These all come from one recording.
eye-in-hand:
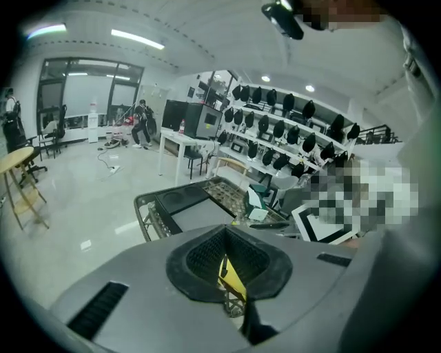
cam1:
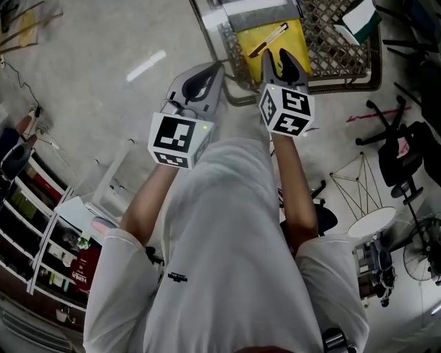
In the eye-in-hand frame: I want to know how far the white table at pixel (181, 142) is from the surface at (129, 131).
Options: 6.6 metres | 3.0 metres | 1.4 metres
3.0 metres
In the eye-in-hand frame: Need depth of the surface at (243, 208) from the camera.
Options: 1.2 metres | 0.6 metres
0.6 metres
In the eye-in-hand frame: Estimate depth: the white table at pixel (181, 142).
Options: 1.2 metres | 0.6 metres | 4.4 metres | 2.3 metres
1.2 metres
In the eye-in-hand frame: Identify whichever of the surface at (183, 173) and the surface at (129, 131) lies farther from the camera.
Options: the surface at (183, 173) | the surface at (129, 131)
the surface at (129, 131)
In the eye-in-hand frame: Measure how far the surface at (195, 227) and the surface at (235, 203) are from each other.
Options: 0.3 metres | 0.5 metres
0.3 metres
